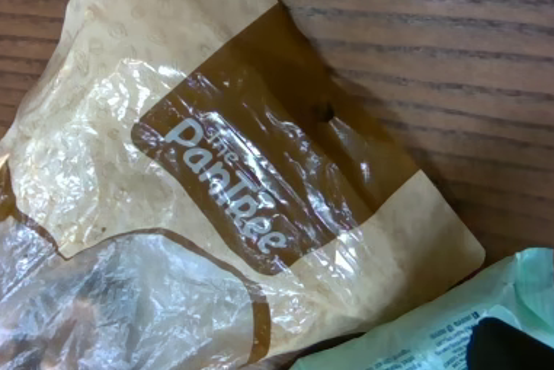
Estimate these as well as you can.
**Question:** Please report the distance between the lens and the snack bag near (194, 225). [m] Use a full sentence.
**Answer:** The snack bag near (194, 225) appears at a camera distance of 0.159 metres.

**Question:** Does reaching the snack bag near (194, 225) mean moving the hand left or right? Use a full sentence.
**Answer:** In this image, the snack bag near (194, 225) sits on the gripper's left.

